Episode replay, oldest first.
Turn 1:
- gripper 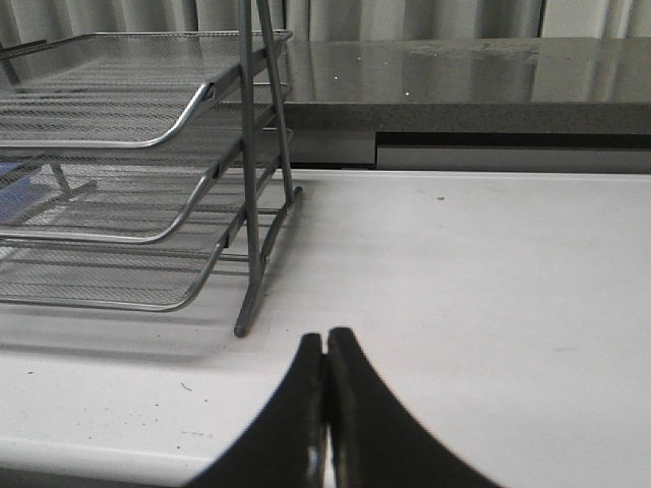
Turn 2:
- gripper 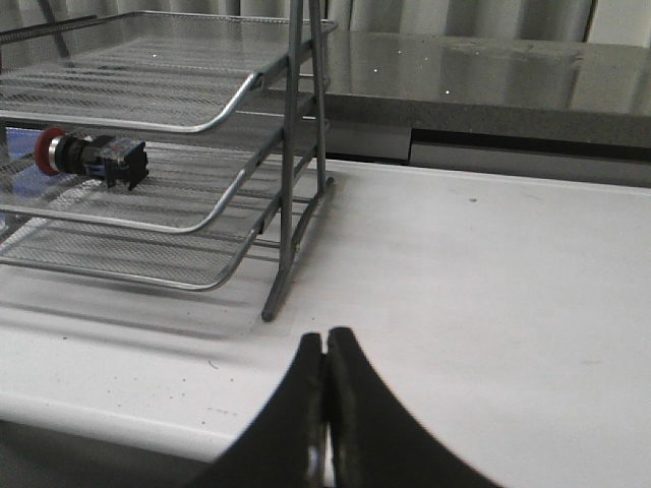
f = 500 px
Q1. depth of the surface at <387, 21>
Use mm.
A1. Around 1245 millimeters.

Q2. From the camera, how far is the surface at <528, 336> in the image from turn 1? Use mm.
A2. It's roughly 385 millimeters from the lens.

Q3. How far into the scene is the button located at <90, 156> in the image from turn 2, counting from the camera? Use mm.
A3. The camera is 376 millimeters from the button located at <90, 156> in the image from turn 2.

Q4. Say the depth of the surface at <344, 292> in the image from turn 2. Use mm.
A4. 438 millimeters, roughly.

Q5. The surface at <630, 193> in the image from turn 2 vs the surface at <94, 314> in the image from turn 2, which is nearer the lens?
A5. The surface at <94, 314> in the image from turn 2 is closest.

